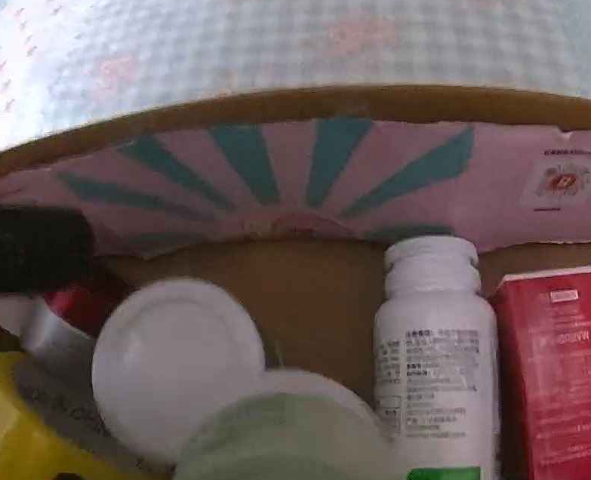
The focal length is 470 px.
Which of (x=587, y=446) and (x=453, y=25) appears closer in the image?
(x=587, y=446)

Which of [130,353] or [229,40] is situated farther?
[229,40]

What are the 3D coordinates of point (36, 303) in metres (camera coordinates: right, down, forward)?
(-0.112, 0.022, 0.177)

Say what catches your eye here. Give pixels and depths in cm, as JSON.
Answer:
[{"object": "white pill bottle", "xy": [438, 385], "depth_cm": 14.3}, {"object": "white-lidded jar", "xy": [177, 362], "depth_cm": 15.2}, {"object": "red carton", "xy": [566, 392], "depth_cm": 13.7}, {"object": "yellow tape roll", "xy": [15, 445], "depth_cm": 11.8}]

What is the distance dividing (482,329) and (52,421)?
0.15 m

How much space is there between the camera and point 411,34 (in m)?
0.26

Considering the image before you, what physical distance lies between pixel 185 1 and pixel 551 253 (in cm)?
30.0

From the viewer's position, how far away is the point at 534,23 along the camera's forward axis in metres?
0.25

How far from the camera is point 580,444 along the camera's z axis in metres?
0.13

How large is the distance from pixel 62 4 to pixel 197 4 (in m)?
0.17

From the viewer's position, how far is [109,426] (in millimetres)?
149

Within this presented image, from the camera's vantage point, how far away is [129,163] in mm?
158

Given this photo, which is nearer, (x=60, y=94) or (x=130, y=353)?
(x=130, y=353)

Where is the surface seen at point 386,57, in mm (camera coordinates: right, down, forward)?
(52, -109, 254)

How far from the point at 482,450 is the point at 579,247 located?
0.11m

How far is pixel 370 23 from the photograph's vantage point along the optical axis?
0.875 ft

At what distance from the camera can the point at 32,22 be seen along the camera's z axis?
14.60 inches

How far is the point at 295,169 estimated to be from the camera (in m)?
0.16
